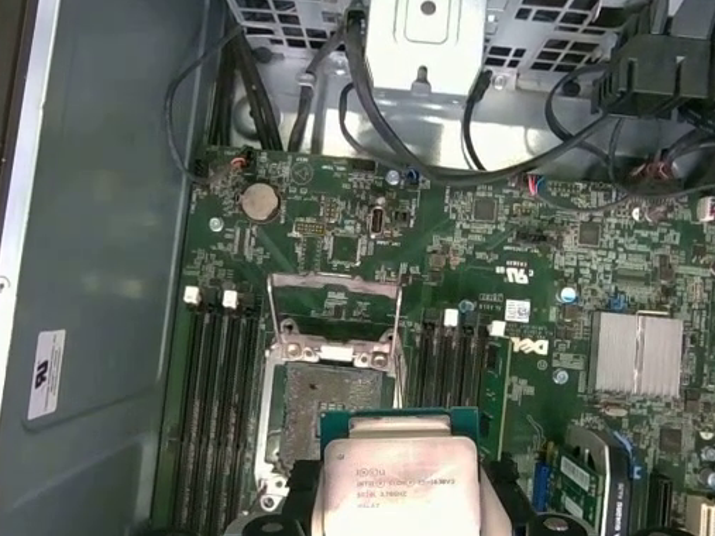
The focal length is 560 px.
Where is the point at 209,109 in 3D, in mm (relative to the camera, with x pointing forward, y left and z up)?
(329, 86, 93)

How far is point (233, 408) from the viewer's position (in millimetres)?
303

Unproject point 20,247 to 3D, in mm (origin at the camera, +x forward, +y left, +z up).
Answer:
(162, 97, 6)

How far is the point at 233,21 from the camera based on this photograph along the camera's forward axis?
31.0 centimetres

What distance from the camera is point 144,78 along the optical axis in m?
0.24

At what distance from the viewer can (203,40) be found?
31.0cm

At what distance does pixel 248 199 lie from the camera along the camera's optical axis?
1.003ft

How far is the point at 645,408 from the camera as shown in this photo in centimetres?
29.4

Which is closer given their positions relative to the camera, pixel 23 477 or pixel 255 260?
pixel 23 477

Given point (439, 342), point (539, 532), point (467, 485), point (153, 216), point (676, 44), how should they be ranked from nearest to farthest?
point (539, 532) → point (467, 485) → point (676, 44) → point (153, 216) → point (439, 342)

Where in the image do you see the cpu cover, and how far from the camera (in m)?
(334, 344), 0.298 m

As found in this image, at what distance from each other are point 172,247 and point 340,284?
9.2cm

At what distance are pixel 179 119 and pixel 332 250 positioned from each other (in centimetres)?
10.5

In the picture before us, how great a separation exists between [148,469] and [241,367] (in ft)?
0.24

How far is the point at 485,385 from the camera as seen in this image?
29.3 centimetres

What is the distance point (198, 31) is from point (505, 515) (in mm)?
285

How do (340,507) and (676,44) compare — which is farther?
(676,44)

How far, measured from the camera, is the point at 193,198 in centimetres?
31.2
